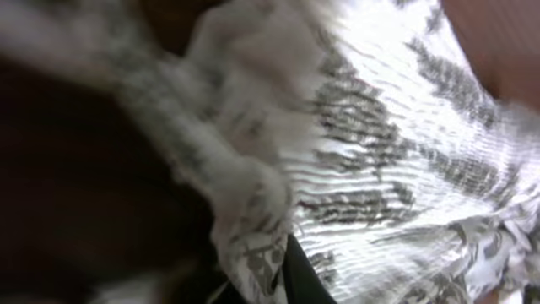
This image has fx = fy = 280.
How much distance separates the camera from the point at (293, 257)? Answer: 74 mm.
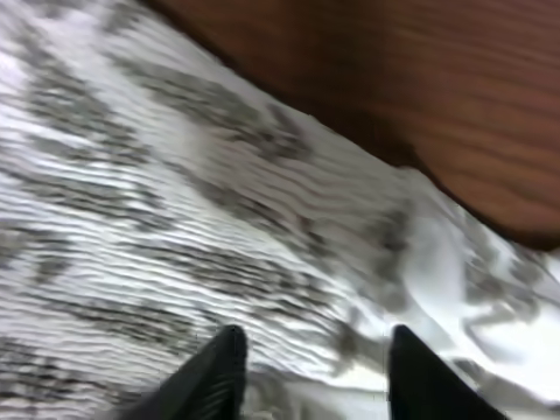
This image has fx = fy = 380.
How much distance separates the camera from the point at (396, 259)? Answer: 175 mm.
